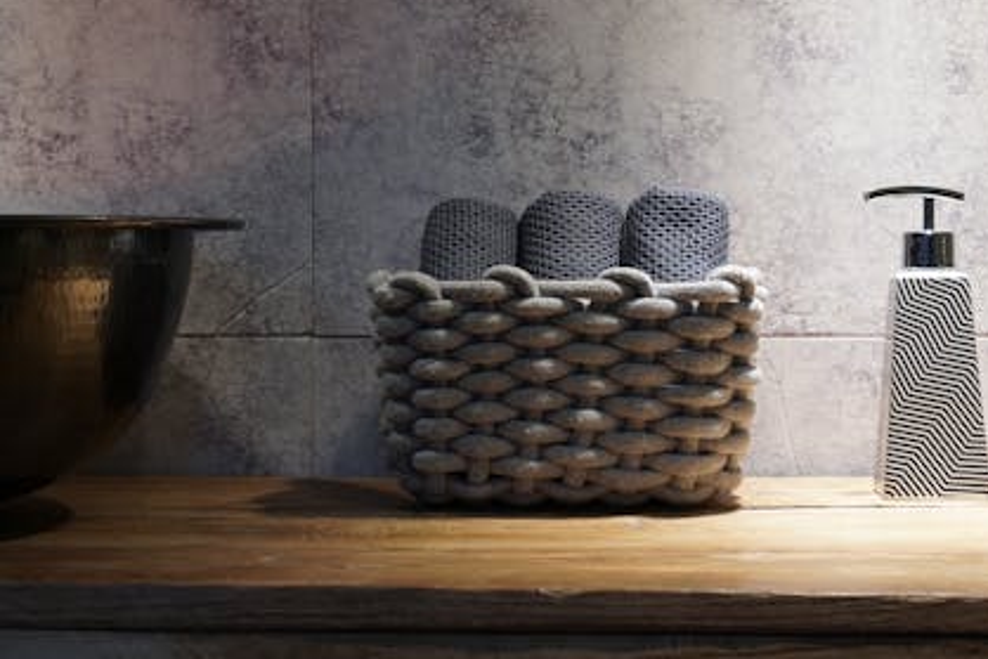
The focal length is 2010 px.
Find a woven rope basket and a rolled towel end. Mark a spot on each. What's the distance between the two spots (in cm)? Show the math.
Woven rope basket: pixel (568, 388), depth ≈ 120.6 cm
Rolled towel end: pixel (677, 235), depth ≈ 124.7 cm
Gap across the image ≈ 11.5 cm
Depth gap = 124.7 - 120.6 = 4.1 cm
Total distance = √(gap across the image² + depth gap²) = √(11.5² + 4.1²) = 12.2 cm
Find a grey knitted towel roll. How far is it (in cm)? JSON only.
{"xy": [568, 235], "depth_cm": 125.5}
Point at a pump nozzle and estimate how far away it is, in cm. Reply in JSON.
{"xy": [927, 237], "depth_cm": 127.8}
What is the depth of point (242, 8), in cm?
137.5
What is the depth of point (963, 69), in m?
1.371
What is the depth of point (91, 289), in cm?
115.7
